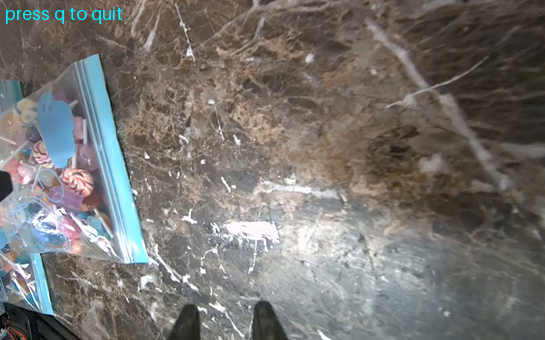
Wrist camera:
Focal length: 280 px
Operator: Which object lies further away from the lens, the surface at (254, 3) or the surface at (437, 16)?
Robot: The surface at (254, 3)
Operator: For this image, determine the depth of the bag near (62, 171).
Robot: About 210 mm
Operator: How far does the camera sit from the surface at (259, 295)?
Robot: About 179 mm
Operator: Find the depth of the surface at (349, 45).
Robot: About 130 mm
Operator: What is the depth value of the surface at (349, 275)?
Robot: About 154 mm
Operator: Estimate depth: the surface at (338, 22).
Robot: About 130 mm
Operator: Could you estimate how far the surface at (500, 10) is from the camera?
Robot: About 112 mm
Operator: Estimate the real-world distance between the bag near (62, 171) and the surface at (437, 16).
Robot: About 266 mm
